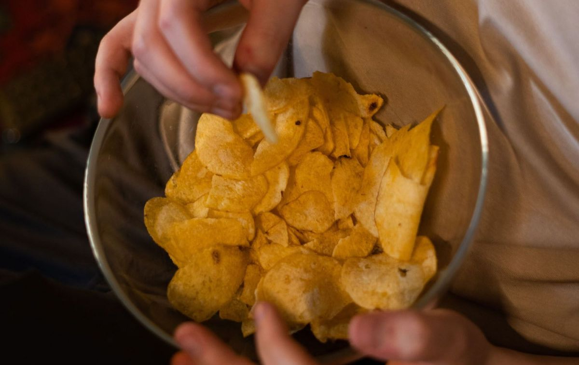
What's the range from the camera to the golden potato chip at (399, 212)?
43.7 cm.

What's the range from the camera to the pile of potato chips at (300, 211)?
48.7 cm.

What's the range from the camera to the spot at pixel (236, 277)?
46.7 cm.

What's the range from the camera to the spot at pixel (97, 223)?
47.1 cm.

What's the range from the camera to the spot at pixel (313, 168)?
48.8 cm.

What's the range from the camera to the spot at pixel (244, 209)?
48.1 cm.

